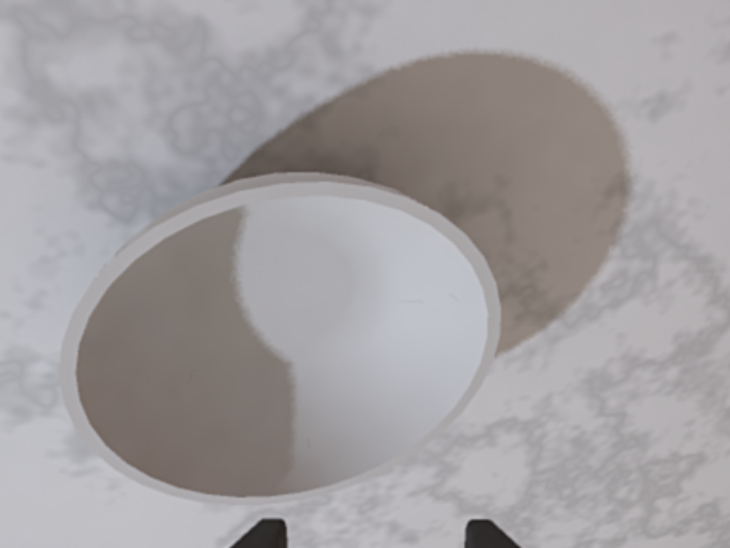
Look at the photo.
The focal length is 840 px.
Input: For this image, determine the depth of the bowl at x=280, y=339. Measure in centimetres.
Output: 20.3
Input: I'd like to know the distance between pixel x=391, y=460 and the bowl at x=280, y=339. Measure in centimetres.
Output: 3.9
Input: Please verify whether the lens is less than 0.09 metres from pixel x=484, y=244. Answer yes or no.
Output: no
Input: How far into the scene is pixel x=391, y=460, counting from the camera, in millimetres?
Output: 203
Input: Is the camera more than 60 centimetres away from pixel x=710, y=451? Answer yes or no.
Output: no
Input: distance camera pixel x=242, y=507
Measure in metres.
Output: 0.247
